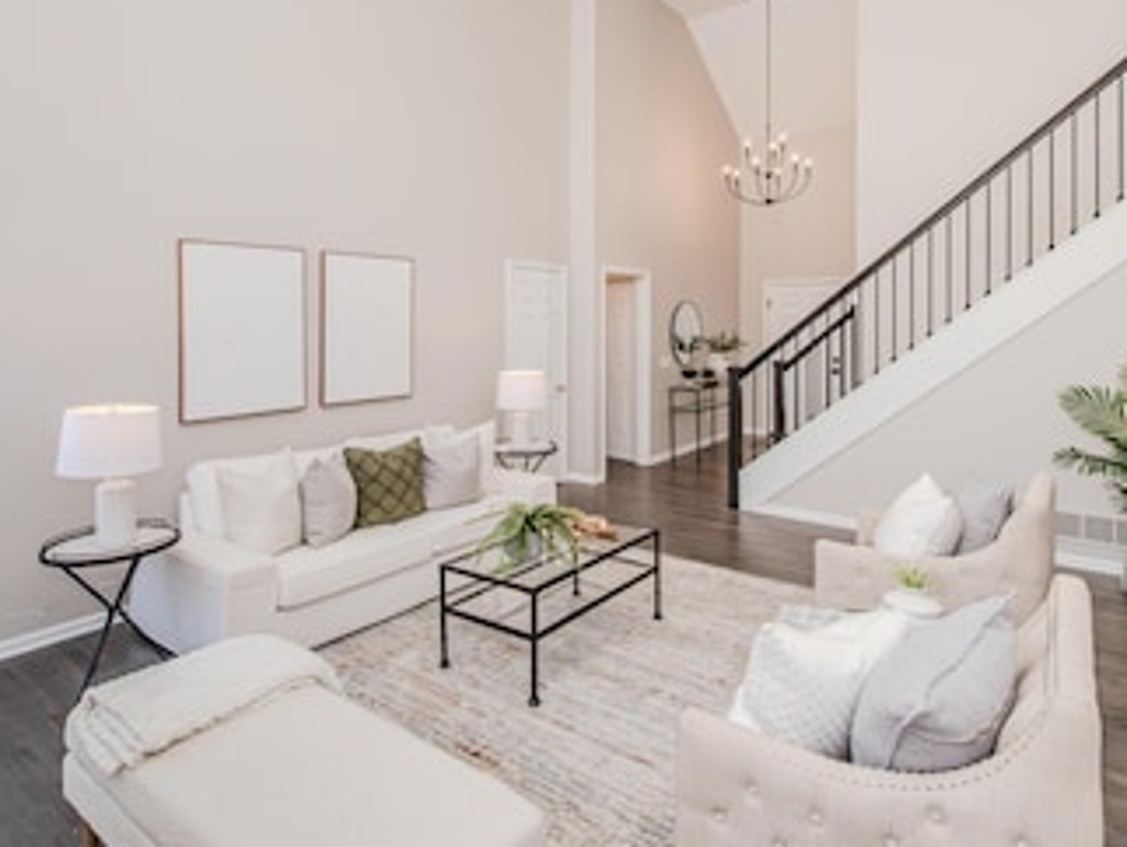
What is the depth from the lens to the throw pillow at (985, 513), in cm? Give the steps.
Edges: (975, 480), (975, 552)
Real size parallel to the image plane ≈ 29.8 cm
Size in pixels = 552 - 480 = 72 px
Focal length ≈ 710 px
Distance from the camera = focal length · real size / size in pixels = 710 · 29.8 / 72 = 293.9 cm
